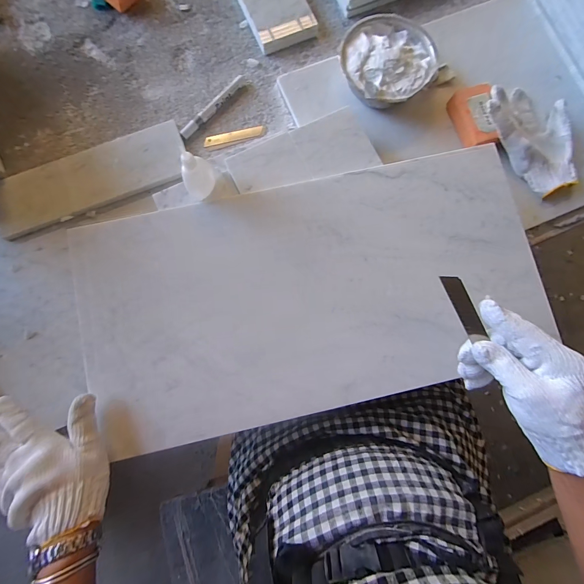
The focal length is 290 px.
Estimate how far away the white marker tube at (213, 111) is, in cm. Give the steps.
Edge pixels: (181, 137), (245, 77)
Physical size: about 14.5 cm
Apparent size = sqrt((245 - 181)^2 + (137 - 77)^2) = 88 px
Distance = focal length * physical size / apparent size = 290 * 14.5 / 88 = 47.8 cm
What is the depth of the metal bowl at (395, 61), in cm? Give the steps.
Edge pixels: (339, 61), (439, 61)
Physical size: about 15.7 cm
Apparent size = 439 - 339 = 100 px
Distance = focal length * physical size / apparent size = 290 * 15.7 / 100 = 45.5 cm
